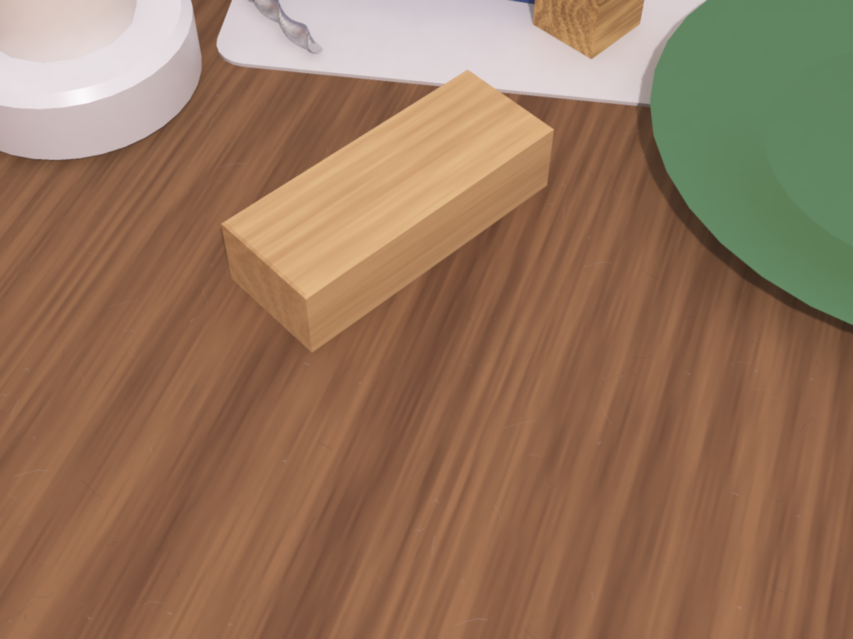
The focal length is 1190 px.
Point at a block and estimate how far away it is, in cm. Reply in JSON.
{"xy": [387, 207], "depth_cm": 42.0}
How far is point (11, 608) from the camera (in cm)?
36.0
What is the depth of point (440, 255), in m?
0.443
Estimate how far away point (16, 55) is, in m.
0.462
